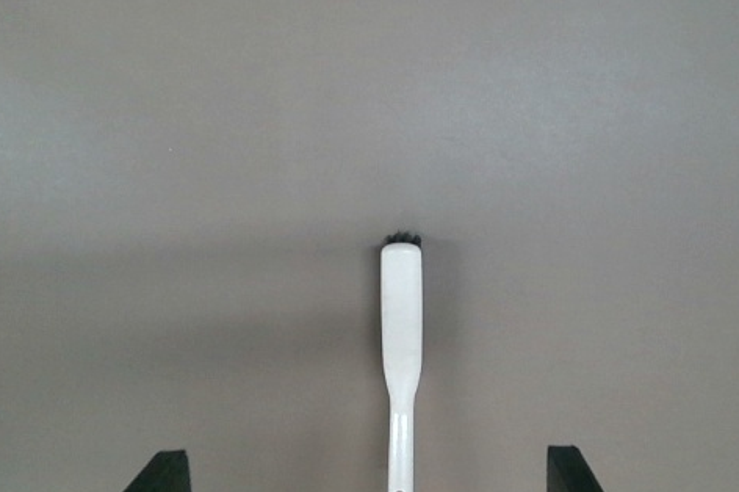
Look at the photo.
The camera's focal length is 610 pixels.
Would the hand remain short of the brush following a 0.7 meters forward move along its axis?
[A] Yes
[B] No
[B]
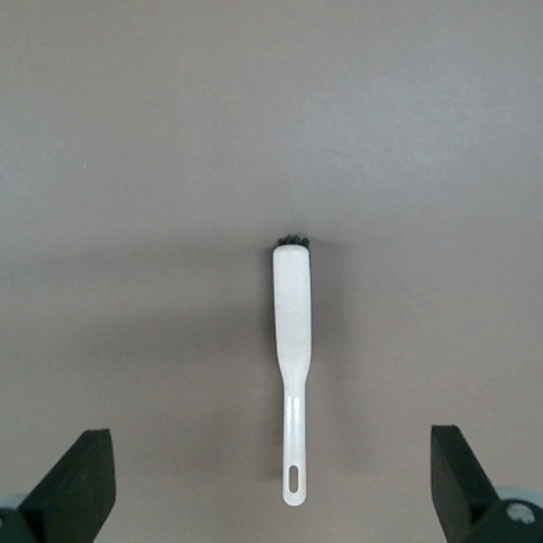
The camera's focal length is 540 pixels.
Would the hand remain short of the brush following a 1 meter forward move along its axis?
[A] No
[B] Yes
[A]
